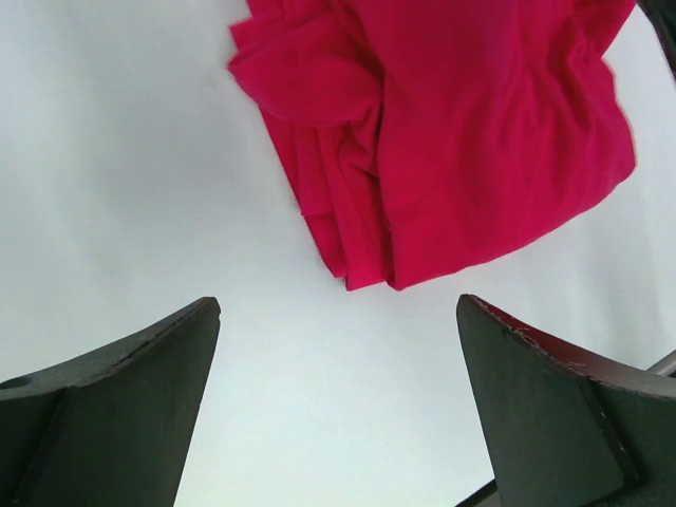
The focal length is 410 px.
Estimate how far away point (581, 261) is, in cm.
35.1
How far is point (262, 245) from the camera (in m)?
0.256
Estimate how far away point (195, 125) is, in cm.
23.4
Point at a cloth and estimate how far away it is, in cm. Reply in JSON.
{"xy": [445, 132], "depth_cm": 21.1}
